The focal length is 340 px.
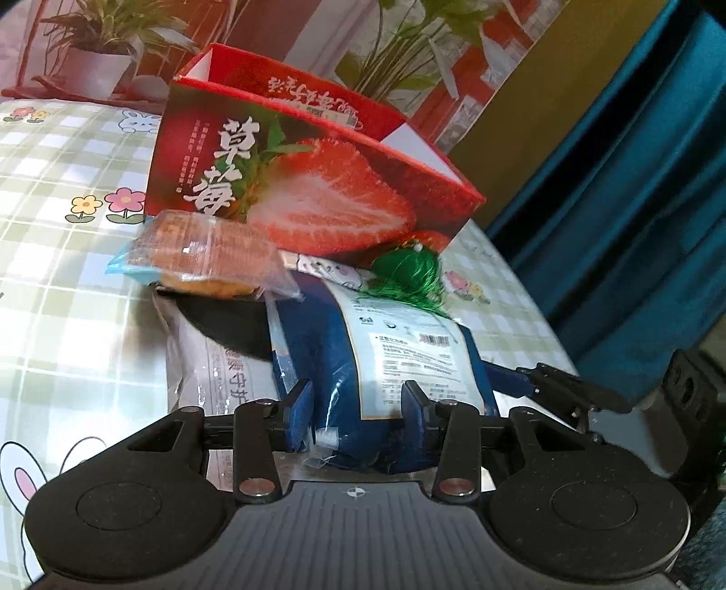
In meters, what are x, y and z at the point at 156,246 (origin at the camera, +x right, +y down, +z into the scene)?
(-0.112, -0.034, 0.165)

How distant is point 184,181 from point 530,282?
0.646 m

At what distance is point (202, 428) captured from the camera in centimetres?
8.5

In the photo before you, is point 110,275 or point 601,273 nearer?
point 110,275

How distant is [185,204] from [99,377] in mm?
151

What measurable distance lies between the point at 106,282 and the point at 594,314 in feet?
2.269

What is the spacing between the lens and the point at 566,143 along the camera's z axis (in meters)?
0.652

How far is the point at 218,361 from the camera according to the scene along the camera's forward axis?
168mm

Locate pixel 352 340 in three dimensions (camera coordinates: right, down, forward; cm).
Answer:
(-0.2, 1.8, 17.8)

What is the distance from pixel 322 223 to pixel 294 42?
15.52 inches

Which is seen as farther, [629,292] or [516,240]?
[516,240]

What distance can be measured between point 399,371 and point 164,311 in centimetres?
14.2

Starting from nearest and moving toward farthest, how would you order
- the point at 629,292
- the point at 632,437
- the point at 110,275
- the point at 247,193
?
1. the point at 632,437
2. the point at 110,275
3. the point at 247,193
4. the point at 629,292

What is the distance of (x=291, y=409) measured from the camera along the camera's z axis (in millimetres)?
102

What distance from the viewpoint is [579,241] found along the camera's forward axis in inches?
21.33

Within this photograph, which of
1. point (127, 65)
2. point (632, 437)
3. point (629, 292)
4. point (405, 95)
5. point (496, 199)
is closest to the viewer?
point (632, 437)

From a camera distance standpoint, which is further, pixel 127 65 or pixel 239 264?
pixel 127 65

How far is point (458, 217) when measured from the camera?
1.073 feet

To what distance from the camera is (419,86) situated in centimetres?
54.6

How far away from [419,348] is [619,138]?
2.716 ft

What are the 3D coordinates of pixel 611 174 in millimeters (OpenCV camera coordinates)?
(491, -254, 478)

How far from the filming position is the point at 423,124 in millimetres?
604

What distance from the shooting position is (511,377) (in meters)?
0.216
